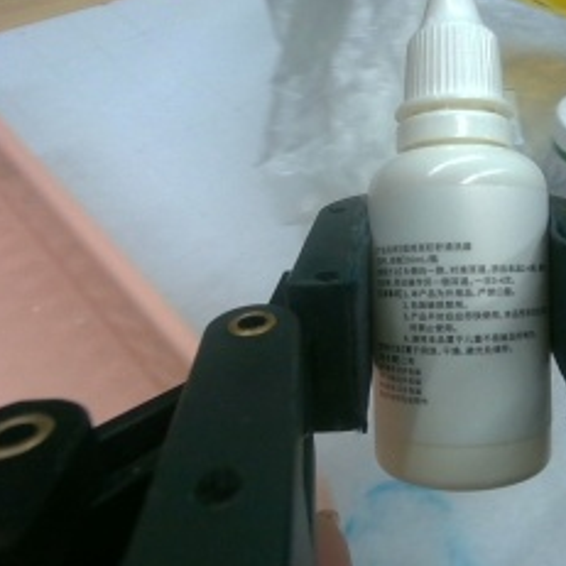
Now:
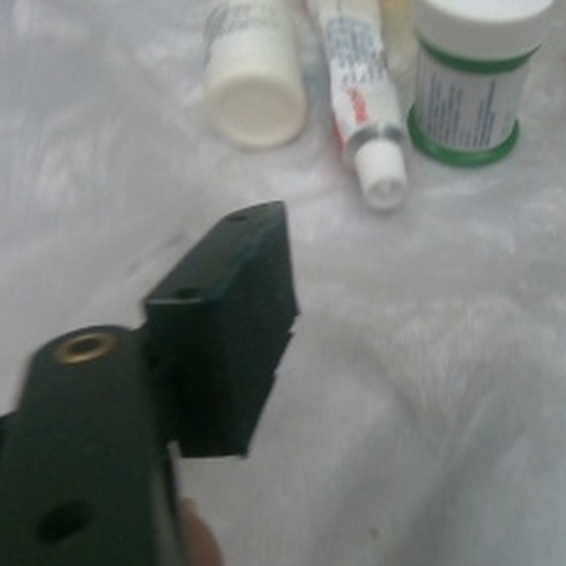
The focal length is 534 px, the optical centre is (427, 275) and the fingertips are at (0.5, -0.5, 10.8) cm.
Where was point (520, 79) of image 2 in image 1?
out of view
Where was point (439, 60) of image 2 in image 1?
[563, 157]
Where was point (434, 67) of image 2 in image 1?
[559, 161]
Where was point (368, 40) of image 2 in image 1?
[514, 136]
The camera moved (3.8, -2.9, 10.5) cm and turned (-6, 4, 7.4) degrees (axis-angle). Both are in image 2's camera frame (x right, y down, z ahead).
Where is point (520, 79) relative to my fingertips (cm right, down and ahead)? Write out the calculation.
Same point in image 1: out of view, so can't triangulate
Depth by eye ≈ 16.0 cm
Right of the camera = (x − centre x) × depth / focal length = (520 − 427) × 16.0 / 534 = 2.8 cm
Down from the camera = (y − centre y) × depth / focal length = (79 − 275) × 16.0 / 534 = -5.9 cm
Offset = (right, down, depth) − fingertips = (2.8, -5.9, 16.0) − (0.5, -0.5, 10.8) = (2.3, -5.4, 5.2) cm
Between the fingers? no
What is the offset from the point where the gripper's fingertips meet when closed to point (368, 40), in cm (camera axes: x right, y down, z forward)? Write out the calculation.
Same point in image 1: (514, 136)
Lens distortion: small
With the camera's turn undone = (514, 136) rotated by (6, -4, -7.4) degrees = (456, 68)
Shift in x = 456 − 368 = 88 px
Pixels from centre = 456 − 427 = 29 px
Depth = (focal length × move right − pixels from centre × move ahead) / shift = (534 × 3.8 − 29 × 10.5) / 88 = (2029.2 − 304.5) / 88 = 1724.7 / 88 = 19.6 cm
Right of the camera = (x − centre x) × depth / focal length = (368 − 427) × 19.6 / 534 = -2.2 cm
Down from the camera = (y − centre y) × depth / focal length = (40 − 275) × 19.6 / 534 = -8.6 cm
Offset = (right, down, depth) − fingertips = (-2.2, -8.6, 19.6) − (0.5, -0.5, 10.8) = (-2.7, -8.1, 8.8) cm
Between the fingers? no
